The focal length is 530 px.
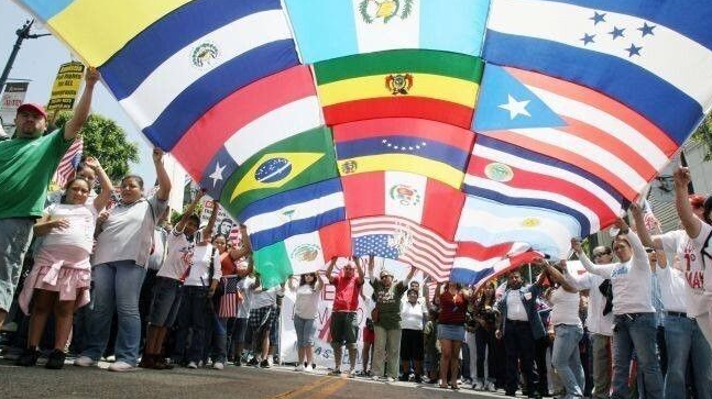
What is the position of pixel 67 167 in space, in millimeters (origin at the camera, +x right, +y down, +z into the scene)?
(-4504, -498, 8351)

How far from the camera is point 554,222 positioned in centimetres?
831

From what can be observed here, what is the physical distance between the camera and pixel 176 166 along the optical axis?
7.26 meters

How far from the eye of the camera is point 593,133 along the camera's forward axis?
6.43 m

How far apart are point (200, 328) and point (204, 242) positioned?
1.07 meters

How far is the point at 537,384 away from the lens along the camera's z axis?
371 inches

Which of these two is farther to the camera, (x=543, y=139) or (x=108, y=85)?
(x=543, y=139)

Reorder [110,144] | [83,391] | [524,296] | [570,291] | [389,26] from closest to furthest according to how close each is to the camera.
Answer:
[83,391] → [389,26] → [570,291] → [524,296] → [110,144]

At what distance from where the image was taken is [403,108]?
7.43 meters

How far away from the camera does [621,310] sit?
5275 millimetres

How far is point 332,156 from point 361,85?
1.75 meters

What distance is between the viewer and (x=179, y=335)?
6.85 metres

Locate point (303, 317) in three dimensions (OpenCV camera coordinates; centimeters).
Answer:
(-101, 225, 1021)

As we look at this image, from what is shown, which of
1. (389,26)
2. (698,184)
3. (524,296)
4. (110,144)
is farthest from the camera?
(110,144)

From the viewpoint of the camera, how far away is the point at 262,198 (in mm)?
8106

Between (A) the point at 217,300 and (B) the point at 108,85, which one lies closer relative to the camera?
(B) the point at 108,85

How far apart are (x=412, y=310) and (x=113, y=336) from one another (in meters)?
6.19

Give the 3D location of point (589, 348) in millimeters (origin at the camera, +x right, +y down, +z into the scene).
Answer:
(4191, 2689, 9567)

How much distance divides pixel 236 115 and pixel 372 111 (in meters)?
1.93

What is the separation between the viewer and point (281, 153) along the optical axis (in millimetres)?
7595

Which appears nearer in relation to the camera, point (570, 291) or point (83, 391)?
point (83, 391)

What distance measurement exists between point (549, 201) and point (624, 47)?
3.29m

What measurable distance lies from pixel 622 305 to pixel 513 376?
3945 millimetres
